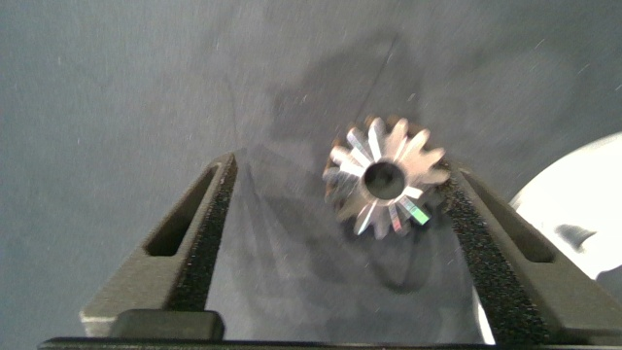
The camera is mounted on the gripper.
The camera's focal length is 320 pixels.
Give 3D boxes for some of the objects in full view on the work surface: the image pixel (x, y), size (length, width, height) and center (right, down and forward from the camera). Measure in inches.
1. metal bevel gear: [380, 181], [1.7, 1.6, 0.8], [1.1, 0.0, 4.8] in

